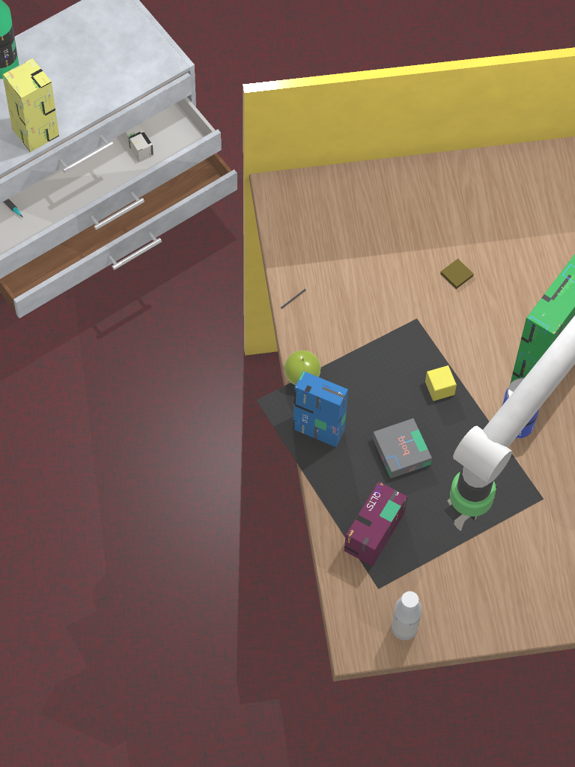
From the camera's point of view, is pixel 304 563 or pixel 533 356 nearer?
pixel 533 356

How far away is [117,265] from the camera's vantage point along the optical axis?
4.57 m

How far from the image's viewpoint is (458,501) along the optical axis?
3.22 m

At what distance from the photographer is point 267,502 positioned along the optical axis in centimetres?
455.4

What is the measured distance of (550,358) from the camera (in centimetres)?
315.0

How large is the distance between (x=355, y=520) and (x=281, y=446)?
1.01 metres

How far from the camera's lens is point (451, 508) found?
3258mm

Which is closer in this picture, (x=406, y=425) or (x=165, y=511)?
(x=406, y=425)

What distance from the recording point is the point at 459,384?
3.84 m

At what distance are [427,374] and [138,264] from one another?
1.24 m

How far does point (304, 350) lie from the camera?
387.1cm

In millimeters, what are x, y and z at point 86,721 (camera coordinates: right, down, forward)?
(-430, 724, 4305)

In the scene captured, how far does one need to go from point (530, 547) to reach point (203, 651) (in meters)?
0.98

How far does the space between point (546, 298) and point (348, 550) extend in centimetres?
58.0

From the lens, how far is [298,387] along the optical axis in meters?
3.64

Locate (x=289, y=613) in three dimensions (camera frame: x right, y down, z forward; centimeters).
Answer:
(0.4, 50.7, 442.8)

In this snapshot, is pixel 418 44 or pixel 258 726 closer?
pixel 258 726
